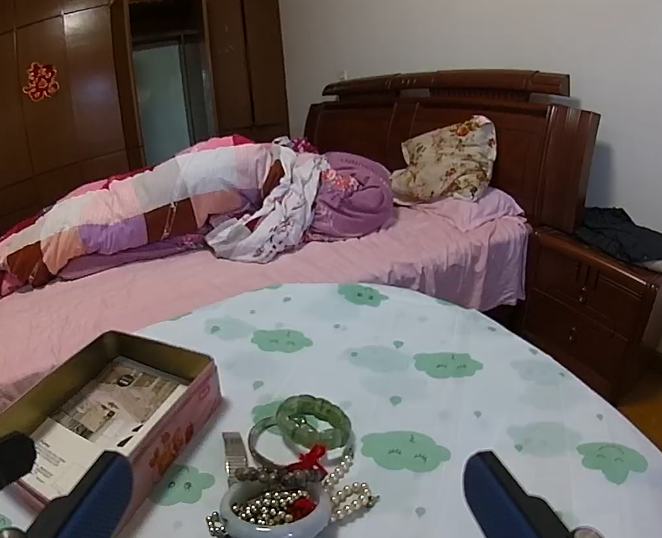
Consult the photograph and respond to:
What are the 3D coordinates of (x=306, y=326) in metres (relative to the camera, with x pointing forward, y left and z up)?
(0.452, 0.028, -0.066)

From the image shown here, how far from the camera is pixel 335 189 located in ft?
4.089

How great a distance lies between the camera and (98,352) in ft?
1.195

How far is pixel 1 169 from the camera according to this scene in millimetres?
2255

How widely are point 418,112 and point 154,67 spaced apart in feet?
9.327

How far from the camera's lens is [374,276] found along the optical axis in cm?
102.6

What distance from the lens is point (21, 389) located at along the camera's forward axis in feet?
1.996

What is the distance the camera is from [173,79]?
347.6cm

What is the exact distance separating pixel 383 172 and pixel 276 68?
2.416m

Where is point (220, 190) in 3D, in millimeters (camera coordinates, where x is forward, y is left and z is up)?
(1164, 328, 246)

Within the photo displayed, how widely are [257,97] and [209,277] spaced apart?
8.960ft

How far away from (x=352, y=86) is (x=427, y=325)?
7.568 feet

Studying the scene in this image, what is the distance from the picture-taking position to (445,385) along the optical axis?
348mm

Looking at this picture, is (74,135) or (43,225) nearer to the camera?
(43,225)

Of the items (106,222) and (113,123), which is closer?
(106,222)

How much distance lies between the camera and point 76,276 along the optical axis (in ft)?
3.559

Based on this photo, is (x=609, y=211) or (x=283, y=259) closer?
(x=283, y=259)

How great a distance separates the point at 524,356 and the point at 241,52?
11.207 ft

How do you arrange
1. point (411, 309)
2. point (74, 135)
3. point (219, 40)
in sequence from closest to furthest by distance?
point (411, 309) → point (74, 135) → point (219, 40)

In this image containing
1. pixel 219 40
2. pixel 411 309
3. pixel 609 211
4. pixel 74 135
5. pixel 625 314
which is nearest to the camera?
pixel 411 309

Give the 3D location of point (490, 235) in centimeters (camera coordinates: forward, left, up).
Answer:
(126.8, -53.7, 12.9)

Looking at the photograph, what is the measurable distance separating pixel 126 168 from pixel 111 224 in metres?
2.116

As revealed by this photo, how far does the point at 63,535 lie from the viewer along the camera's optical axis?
0.178ft
